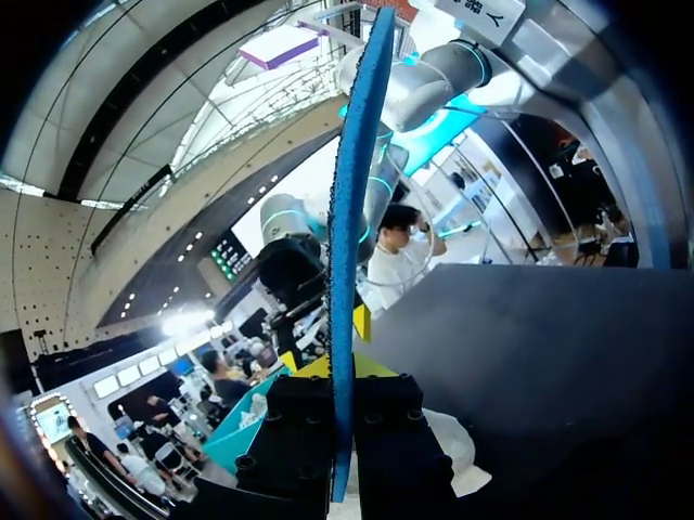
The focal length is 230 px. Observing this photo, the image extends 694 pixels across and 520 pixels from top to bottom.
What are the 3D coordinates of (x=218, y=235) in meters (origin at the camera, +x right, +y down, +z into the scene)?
(-3.886, -0.920, 6.273)

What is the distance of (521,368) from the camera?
0.726 feet

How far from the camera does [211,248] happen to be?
248.17 inches

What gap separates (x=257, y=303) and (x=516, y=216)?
6.58 m

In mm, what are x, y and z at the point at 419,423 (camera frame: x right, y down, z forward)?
(25, 54, 62)

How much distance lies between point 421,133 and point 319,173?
564.5 centimetres

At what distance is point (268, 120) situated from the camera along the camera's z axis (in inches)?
197.26

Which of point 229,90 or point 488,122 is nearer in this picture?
point 488,122

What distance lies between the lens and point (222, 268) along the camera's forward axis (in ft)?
20.94

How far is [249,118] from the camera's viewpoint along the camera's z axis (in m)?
4.75

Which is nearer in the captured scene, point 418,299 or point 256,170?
point 418,299

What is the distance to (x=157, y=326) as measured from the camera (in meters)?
4.94

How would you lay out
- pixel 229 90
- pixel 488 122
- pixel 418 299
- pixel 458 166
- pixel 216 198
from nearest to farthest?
pixel 418 299, pixel 488 122, pixel 458 166, pixel 229 90, pixel 216 198

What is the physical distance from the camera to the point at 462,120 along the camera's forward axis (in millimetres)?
1076

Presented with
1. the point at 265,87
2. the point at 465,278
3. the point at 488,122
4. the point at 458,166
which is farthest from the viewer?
the point at 265,87

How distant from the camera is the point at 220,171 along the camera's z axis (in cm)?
510.9

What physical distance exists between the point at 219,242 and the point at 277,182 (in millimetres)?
2565

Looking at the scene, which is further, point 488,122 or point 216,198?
point 216,198

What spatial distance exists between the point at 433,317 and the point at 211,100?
5.98m

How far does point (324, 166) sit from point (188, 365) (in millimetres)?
6965

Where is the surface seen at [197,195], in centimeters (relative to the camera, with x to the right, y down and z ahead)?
(-391.7, -186.8, 501.5)

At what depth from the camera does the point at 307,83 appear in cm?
444.9

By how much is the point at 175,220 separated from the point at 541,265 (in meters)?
6.84
